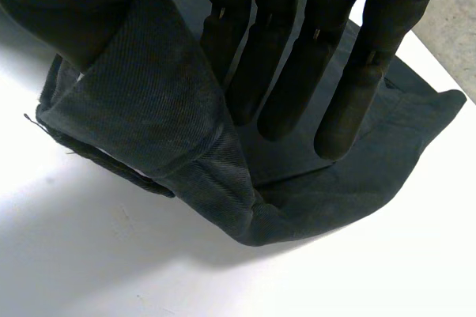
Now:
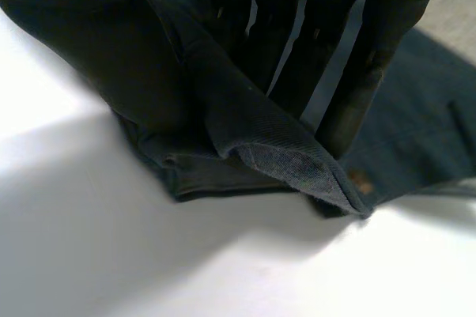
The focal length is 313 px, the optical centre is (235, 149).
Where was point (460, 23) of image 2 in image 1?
out of view
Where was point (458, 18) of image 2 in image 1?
out of view
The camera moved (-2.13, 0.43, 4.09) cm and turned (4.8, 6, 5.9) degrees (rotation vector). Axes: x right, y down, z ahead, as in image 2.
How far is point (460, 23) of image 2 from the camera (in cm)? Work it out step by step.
Same point in image 1: out of view, so can't triangulate
Depth ≈ 57.1 cm
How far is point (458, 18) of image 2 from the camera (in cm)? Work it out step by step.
Same point in image 1: out of view, so can't triangulate
Depth ≈ 57.1 cm
